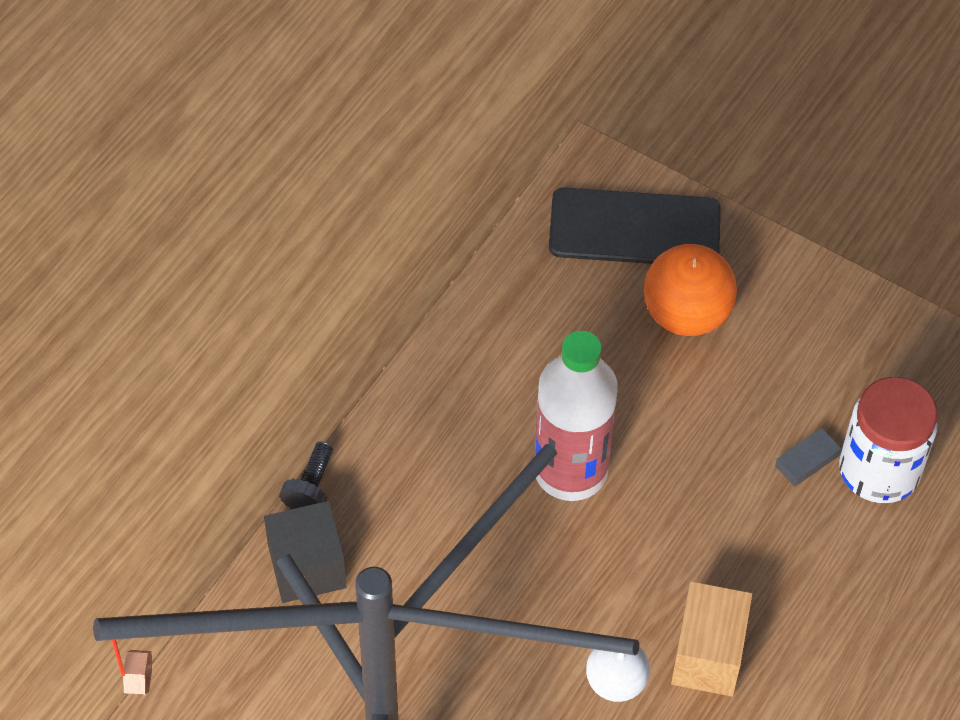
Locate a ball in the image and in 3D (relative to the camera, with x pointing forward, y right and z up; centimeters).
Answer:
(617,674), at (141.8, 8.2, -18.8)

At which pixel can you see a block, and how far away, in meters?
(307, 548), 1.884 meters

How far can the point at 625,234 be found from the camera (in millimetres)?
2102

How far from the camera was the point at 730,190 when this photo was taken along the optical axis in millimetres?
2905

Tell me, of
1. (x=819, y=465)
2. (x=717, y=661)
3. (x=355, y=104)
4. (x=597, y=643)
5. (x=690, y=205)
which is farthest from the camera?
(x=355, y=104)

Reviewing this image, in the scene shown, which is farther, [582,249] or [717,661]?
[582,249]

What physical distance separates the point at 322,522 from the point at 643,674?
1.723ft

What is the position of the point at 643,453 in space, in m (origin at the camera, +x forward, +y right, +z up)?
(1.994, 0.137, -0.079)

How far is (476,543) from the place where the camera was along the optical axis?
1574 millimetres

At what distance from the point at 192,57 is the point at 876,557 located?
1.378 m

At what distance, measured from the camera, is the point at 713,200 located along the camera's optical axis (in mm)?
2122

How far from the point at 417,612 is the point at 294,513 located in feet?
1.455

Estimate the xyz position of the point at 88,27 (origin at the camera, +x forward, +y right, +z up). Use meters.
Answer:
(3.030, -0.500, 0.425)

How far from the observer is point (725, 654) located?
1.834 m

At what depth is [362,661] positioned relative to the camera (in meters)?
1.546

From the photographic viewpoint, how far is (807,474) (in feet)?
6.482

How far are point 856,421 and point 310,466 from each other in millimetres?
447

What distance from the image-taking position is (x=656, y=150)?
2.936 m

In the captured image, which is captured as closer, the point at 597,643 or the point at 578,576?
the point at 597,643
